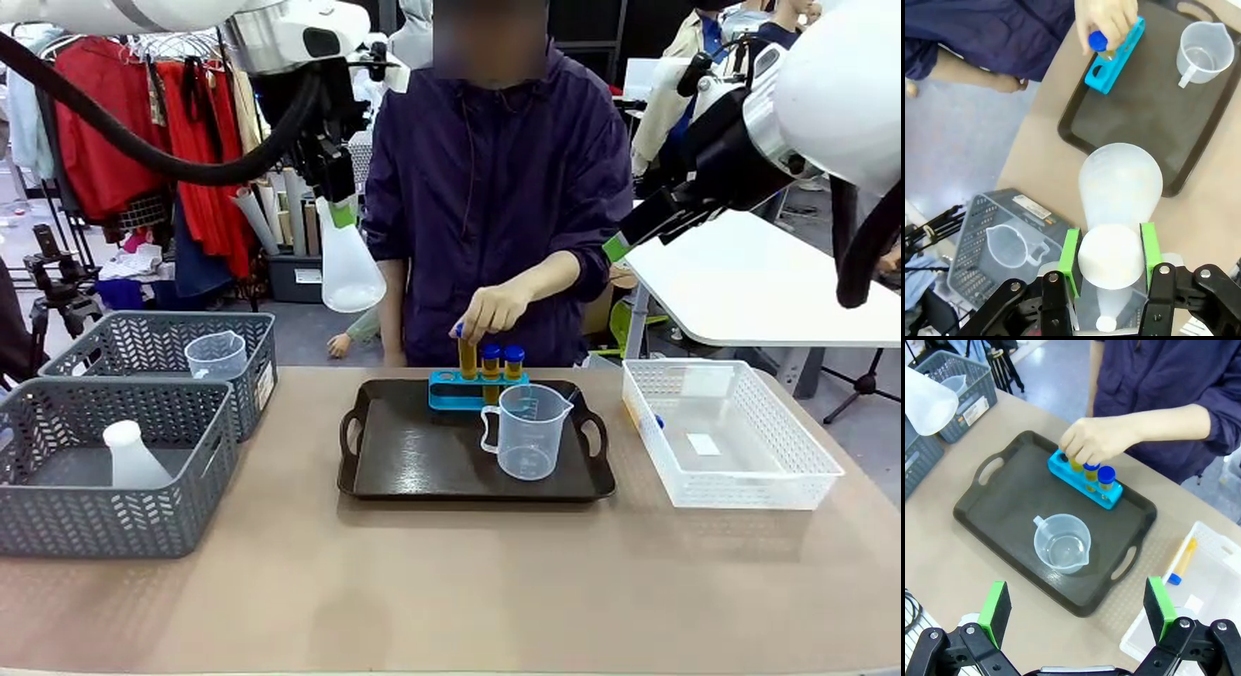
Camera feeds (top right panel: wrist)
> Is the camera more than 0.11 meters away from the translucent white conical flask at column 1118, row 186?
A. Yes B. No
A
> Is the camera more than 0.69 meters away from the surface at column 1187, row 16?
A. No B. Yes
A
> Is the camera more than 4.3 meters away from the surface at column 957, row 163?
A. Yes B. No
B
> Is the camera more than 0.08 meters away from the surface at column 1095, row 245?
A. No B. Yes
B
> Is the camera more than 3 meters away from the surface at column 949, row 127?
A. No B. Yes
A
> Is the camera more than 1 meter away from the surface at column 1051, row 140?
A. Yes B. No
B
